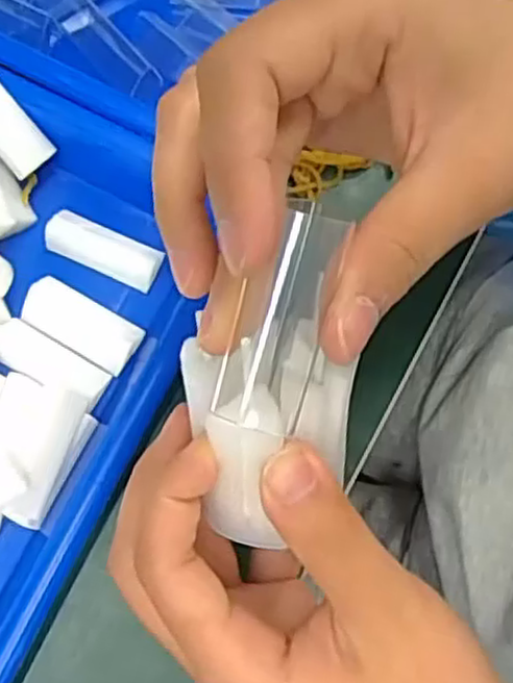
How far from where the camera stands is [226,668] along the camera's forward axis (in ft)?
0.626

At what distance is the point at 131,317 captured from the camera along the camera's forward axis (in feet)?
0.968

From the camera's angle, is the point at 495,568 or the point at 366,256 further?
the point at 495,568

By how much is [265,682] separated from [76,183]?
206 millimetres

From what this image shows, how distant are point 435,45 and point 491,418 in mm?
250

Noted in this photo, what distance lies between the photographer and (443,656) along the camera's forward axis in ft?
0.667

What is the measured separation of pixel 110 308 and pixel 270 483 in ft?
0.438

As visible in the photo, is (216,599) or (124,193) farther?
(124,193)

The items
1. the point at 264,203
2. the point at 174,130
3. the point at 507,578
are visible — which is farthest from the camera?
the point at 507,578

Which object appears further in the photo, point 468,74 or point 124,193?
point 124,193

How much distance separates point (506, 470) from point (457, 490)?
28 millimetres

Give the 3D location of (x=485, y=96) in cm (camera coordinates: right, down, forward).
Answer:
(5.3, -5.7, 17.8)

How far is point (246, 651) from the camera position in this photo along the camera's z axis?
0.192 m

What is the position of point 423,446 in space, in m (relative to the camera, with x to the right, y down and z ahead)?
(0.091, 0.057, 0.420)

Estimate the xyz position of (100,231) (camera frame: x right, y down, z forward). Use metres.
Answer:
(-0.063, -0.044, 0.297)

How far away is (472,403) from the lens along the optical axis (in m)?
0.396

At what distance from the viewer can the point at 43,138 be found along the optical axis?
0.294 metres

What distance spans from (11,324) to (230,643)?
15.5cm

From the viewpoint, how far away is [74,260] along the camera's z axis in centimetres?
30.0

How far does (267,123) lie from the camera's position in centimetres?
15.8

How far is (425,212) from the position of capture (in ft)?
0.569

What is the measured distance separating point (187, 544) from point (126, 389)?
0.344 ft

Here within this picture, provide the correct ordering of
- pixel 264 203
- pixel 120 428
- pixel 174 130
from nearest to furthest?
1. pixel 264 203
2. pixel 174 130
3. pixel 120 428
